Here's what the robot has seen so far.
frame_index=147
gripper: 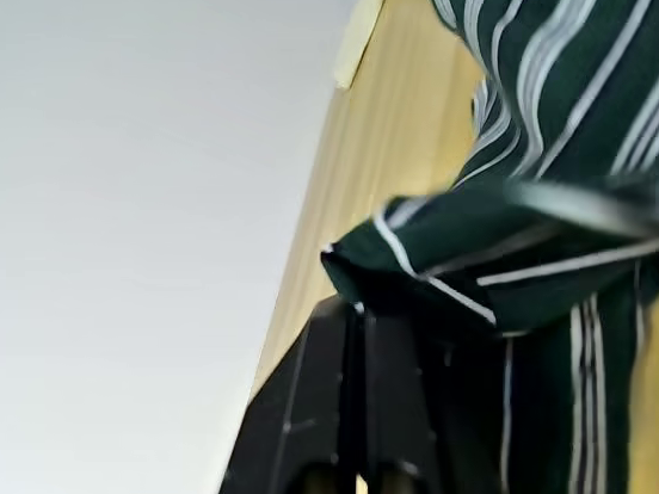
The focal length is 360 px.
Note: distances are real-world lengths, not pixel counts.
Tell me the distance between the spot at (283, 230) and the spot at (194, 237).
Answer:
~15.7 cm.
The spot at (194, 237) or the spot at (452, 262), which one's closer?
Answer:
The spot at (452, 262).
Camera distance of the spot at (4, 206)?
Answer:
~56.5 cm.
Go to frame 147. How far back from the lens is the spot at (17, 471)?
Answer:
~52.4 cm.
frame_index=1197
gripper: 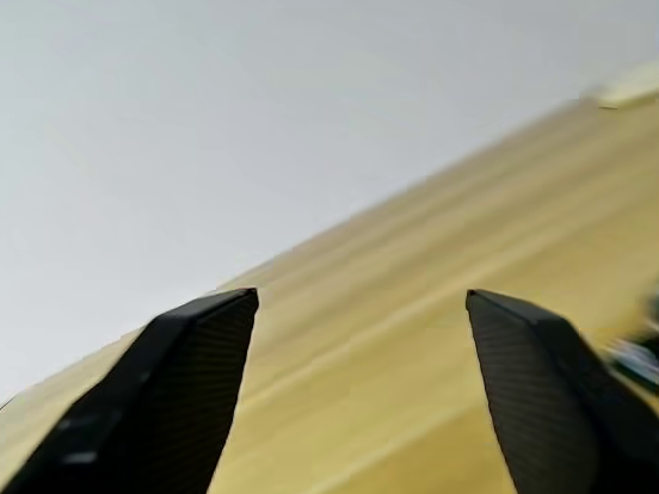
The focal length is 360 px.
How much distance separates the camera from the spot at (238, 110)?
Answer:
~55.2 cm.
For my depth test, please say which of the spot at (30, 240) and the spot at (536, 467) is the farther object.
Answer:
The spot at (30, 240).
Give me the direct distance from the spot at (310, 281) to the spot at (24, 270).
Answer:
~43.3 cm.
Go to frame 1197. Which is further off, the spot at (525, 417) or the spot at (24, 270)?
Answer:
The spot at (24, 270).
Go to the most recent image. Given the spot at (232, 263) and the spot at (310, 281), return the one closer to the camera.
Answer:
The spot at (310, 281).
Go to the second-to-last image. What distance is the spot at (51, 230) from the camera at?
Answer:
~58.1 cm.
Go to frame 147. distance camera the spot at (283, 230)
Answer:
~70.2 cm.
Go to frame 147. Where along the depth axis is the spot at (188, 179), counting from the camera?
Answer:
~65.8 cm.
